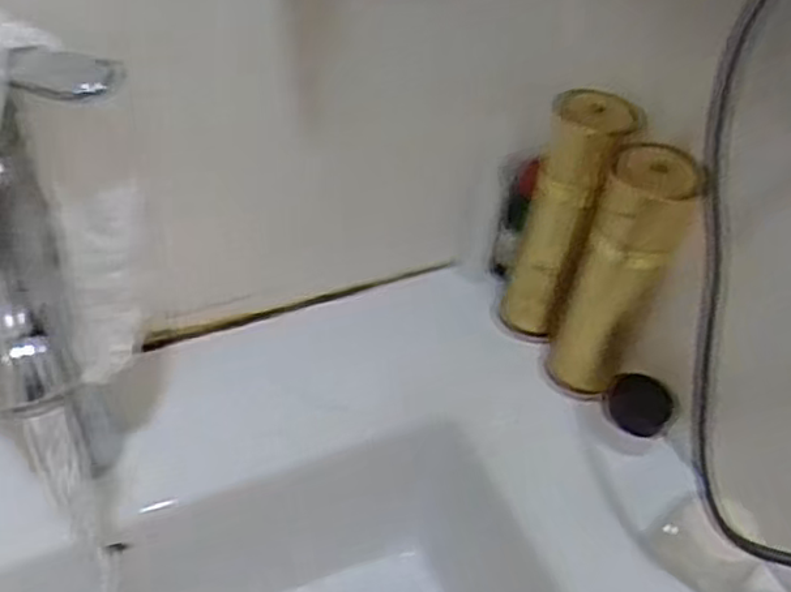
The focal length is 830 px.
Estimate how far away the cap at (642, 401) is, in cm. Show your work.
Opposite edges: (602, 405), (674, 405)
Actual size ≈ 4.8 cm
Size in the image = 674 − 602 = 72 px
Distance from the camera = focal length × actual size / size in the image = 830 × 4.8 / 72 = 55.3 cm
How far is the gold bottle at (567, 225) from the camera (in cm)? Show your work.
Opposite edges: (611, 92), (505, 325)
Actual size ≈ 17.4 cm
Size in the image = √((611 − 505)² + (325 − 92)²) = 256 px
Distance from the camera = focal length × actual size / size in the image = 830 × 17.4 / 256 = 56.4 cm
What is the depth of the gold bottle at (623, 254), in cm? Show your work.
Opposite edges: (670, 146), (571, 392)
Actual size ≈ 16.9 cm
Size in the image = √((670 − 571)² + (392 − 146)²) = 265 px
Distance from the camera = focal length × actual size / size in the image = 830 × 16.9 / 265 = 52.9 cm
